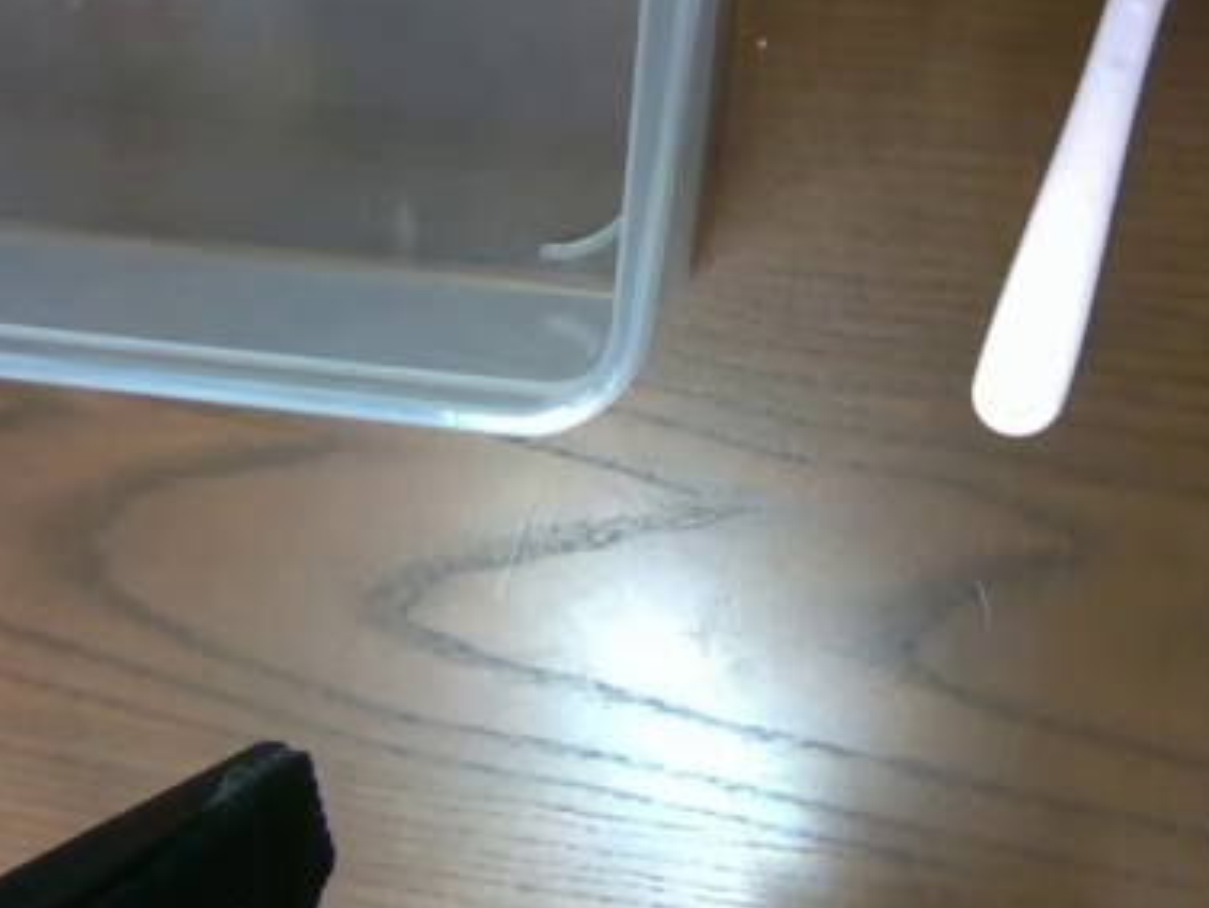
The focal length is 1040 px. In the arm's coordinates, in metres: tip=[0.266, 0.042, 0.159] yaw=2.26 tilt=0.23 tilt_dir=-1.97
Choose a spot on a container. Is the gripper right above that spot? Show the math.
Container: at (242, 145)
Going straight down, the gripper lands at: (833, 446)
Error right in the image ≈ -0.148 m
Error up in the image ≈ 0.073 m
Image right, in the arm's axes = (cos(yaw), sin(yaw)) = (cos(2.26), sin(2.26)) = (-0.636, 0.772)
Image up, in the arm's axes = (-sin(yaw), cos(yaw)) = (-0.772, -0.636)
Move = error right × image right + error up × image up = -0.148 × (-0.636, 0.772) + 0.073 × (-0.772, -0.636) = (0.038, -0.161) m
New position = tip + move = (0.266, 0.042) + (0.038, -0.161) = (0.304, -0.119) m
Length of the move = √(0.038² + (-0.161)²) = 0.165 m
Lined up (within 0.02 m)? 0.165 ≥ 0.02, so no
